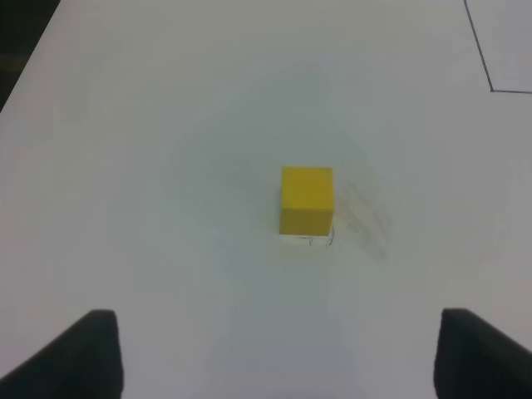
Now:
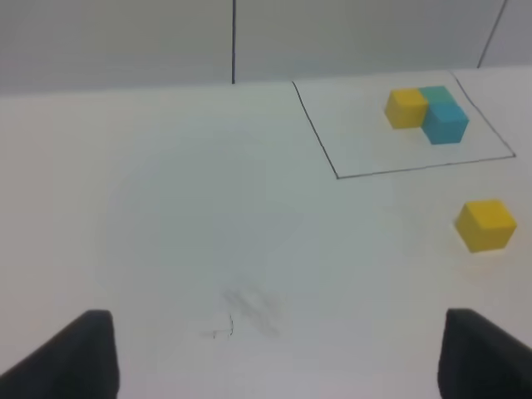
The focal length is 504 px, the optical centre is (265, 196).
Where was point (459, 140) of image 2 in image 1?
out of view
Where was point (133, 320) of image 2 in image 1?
[221, 206]
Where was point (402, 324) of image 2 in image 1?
out of view
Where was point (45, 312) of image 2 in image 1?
[134, 177]
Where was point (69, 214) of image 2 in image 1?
[173, 82]
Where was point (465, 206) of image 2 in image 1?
out of view
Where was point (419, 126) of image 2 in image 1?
out of view
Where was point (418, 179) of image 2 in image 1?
out of view
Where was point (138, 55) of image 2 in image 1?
out of view
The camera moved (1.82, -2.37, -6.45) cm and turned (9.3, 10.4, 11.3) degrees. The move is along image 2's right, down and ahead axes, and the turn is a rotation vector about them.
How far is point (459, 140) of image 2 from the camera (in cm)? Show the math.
In image 1: out of view, so can't triangulate
Estimated depth ≈ 64.3 cm
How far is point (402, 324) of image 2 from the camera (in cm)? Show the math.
In image 1: out of view, so can't triangulate
Estimated depth ≈ 46.0 cm
